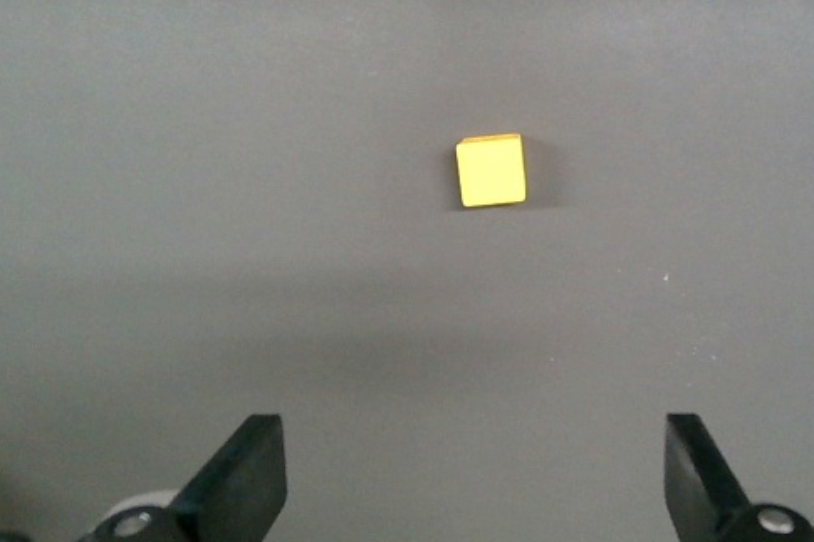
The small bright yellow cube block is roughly fifty millimetres across.
